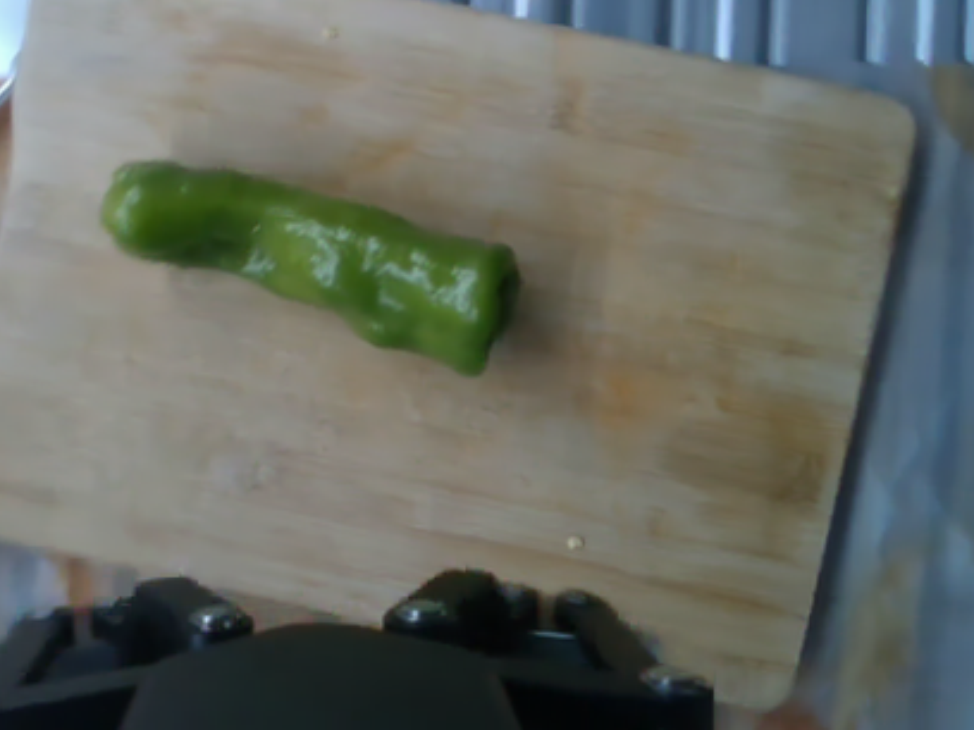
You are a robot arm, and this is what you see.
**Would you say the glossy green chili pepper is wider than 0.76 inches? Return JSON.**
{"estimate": true}

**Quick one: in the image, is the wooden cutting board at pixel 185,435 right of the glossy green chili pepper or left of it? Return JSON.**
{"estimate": "left"}

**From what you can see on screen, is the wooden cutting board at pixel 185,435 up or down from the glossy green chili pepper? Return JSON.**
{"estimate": "down"}

